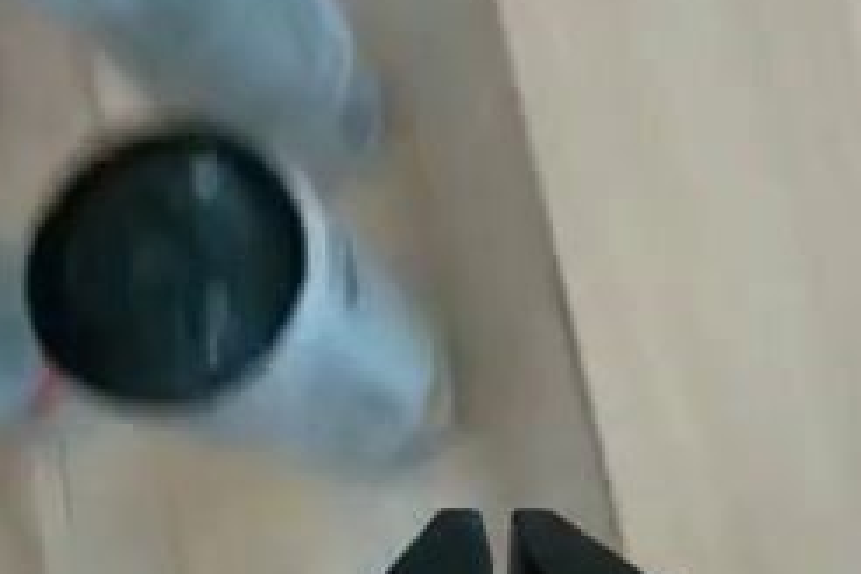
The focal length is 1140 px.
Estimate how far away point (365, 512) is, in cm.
34.4
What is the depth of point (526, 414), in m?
0.339
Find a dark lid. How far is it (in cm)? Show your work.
Position in the image: (169, 243)
Opposite edges: (166, 131), (166, 400)
Apparent span = 400 - 131 = 269 px
True span ≈ 4.9 cm
Depth = focal length * true span / apparent span = 1140 * 4.9 / 269 = 20.8 cm
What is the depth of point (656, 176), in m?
0.296
